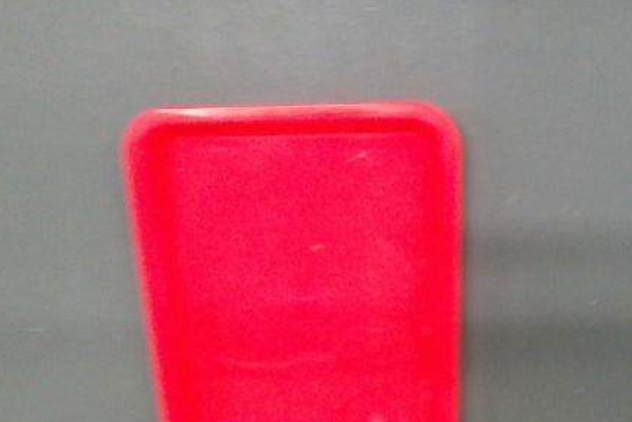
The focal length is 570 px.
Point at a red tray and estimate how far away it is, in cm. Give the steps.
Pixel: (299, 225)
Endpoints: (143, 290), (457, 290)
Span in the image = 457 − 143 = 314 px
Real span ≈ 27.3 cm
Depth = focal length × real span ÷ span in the image = 570 × 27.3 ÷ 314 = 49.6 cm
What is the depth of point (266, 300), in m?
0.510
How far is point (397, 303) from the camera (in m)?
0.504
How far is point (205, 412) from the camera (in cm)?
54.5
